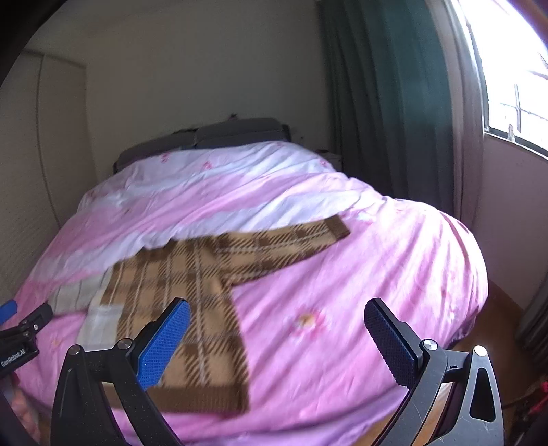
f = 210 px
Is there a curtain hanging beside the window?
Yes, a dark grey-green curtain hangs beside the window.

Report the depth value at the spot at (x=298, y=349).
28.9 cm

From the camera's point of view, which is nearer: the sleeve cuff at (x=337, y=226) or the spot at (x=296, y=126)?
The sleeve cuff at (x=337, y=226)

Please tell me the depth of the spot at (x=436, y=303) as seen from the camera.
30.4 cm

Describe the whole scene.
A brown patterned long-sleeved garment is spread out on a bed with a pink, white and purple cover. Black gripper parts with blue pieces reach in from the bottom and left edges. Behind the bed are a dark grey headboard and a plain wall, with a curtain and a bright window on the right.

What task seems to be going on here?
Laying out or folding clothing

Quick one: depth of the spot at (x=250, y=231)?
52.3 cm

